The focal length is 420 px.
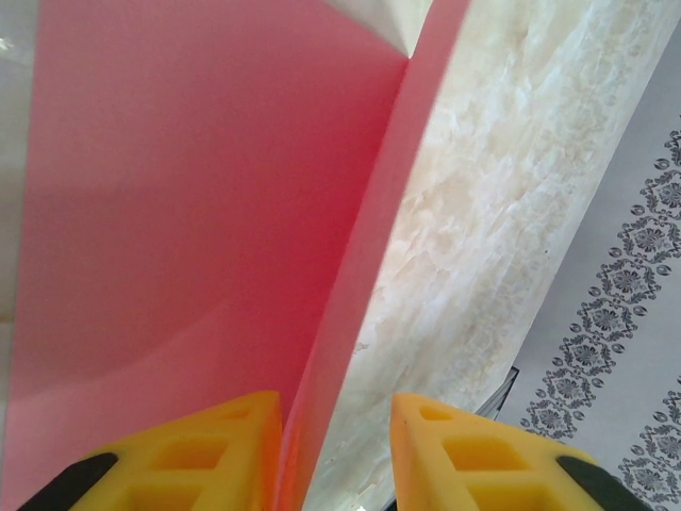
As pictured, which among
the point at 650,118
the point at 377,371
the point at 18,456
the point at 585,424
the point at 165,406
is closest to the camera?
the point at 18,456

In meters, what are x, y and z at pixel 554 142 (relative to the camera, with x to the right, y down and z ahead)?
(0.149, -0.079, 0.280)

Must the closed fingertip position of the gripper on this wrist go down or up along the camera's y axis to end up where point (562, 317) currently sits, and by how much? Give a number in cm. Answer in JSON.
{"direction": "down", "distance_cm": 4.9}

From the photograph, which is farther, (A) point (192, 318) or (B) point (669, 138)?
(B) point (669, 138)

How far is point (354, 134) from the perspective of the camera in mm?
125

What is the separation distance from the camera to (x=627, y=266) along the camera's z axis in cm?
53.4

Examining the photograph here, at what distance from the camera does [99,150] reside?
0.245 ft

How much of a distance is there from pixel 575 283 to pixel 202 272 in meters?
0.59

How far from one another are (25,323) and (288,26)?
0.267 ft

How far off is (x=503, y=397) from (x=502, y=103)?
1.947 feet

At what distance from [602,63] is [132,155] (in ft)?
1.08

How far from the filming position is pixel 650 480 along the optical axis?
0.56m

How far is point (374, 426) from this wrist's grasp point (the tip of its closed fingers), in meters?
0.17

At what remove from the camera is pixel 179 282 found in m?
0.10

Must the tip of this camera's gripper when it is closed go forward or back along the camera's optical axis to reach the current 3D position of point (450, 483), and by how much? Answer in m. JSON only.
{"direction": "back", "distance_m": 0.037}

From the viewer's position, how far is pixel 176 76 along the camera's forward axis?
0.08m

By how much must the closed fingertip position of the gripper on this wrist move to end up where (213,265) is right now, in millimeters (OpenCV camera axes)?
(-31, -33, 12)

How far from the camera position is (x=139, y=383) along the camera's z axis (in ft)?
0.34

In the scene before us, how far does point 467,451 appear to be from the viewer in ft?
0.23

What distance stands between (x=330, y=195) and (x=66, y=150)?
0.07 meters

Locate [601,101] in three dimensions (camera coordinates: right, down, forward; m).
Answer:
(0.215, -0.126, 0.332)

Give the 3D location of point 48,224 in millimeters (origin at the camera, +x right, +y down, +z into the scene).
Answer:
(-51, -6, 74)

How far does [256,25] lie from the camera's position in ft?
0.28

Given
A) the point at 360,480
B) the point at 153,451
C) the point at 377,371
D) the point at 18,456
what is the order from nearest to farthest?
the point at 153,451 → the point at 18,456 → the point at 377,371 → the point at 360,480

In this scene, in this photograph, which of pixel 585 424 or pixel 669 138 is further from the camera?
pixel 585 424

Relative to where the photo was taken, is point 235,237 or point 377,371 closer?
point 235,237

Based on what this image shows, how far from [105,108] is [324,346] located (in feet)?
0.38
